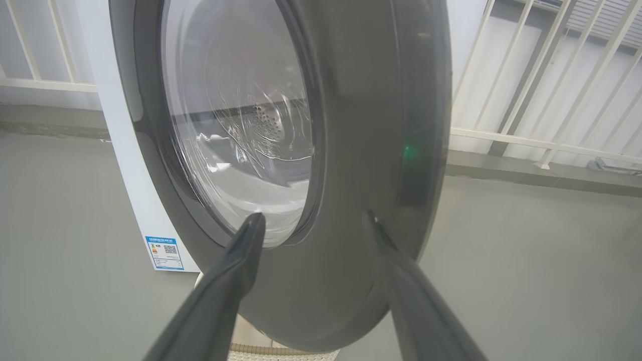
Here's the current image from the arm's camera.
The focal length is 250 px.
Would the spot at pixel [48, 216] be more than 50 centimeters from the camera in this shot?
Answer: yes
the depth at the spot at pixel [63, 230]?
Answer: roughly 66.8 centimeters
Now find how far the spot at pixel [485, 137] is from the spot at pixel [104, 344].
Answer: roughly 164.8 centimeters
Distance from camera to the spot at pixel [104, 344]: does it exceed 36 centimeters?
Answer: yes
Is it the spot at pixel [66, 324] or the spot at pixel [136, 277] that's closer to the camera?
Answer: the spot at pixel [66, 324]
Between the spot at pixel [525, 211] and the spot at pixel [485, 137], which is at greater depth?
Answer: the spot at pixel [485, 137]
